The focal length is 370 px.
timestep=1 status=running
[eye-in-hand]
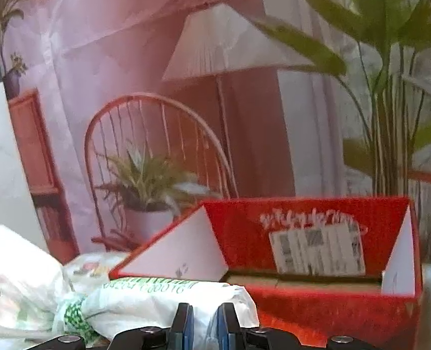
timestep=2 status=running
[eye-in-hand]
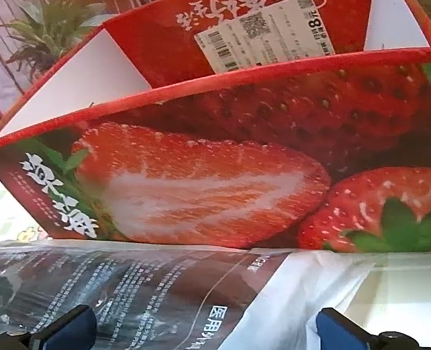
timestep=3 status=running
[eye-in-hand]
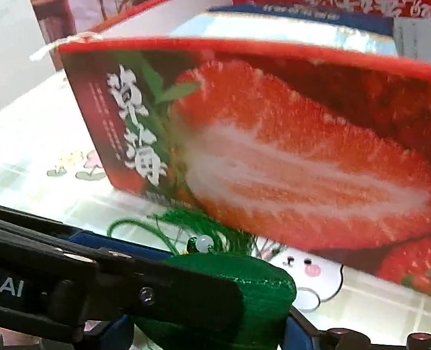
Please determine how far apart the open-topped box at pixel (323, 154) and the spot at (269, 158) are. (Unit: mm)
~30 millimeters
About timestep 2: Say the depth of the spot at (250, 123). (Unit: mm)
~171 millimeters
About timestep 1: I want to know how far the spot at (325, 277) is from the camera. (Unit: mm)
~506 millimeters
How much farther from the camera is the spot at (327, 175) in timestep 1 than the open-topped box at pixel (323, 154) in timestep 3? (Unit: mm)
475 millimeters
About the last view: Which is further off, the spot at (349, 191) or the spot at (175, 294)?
the spot at (349, 191)
